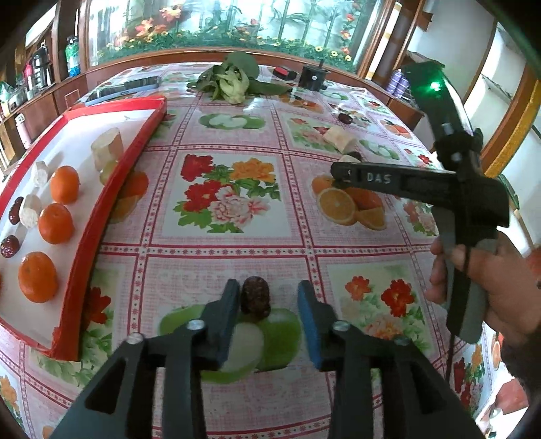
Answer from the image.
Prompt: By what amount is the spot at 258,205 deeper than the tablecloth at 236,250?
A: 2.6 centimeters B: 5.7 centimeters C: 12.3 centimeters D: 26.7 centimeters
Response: A

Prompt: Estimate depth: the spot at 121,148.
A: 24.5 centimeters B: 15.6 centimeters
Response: B

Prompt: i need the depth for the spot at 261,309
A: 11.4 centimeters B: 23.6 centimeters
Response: A

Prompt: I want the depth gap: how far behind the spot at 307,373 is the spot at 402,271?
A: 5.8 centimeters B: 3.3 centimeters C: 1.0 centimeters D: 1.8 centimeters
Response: A

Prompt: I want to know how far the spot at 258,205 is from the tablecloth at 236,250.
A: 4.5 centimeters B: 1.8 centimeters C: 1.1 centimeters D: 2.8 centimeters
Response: A

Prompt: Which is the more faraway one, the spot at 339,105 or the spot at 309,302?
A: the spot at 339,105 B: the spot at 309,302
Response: A

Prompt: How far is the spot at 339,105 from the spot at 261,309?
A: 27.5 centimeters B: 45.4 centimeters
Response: B

